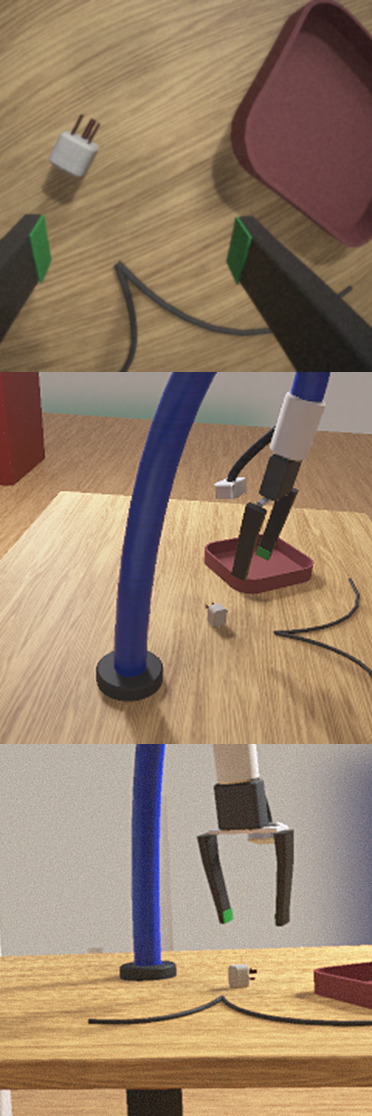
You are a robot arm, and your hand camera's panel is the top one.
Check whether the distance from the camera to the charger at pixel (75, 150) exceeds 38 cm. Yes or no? no
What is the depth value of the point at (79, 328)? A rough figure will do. 22 cm
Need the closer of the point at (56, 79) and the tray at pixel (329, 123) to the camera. the point at (56, 79)
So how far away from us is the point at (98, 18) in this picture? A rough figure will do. 17 cm
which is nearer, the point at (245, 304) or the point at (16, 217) the point at (16, 217)
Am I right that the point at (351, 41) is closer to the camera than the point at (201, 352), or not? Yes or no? yes
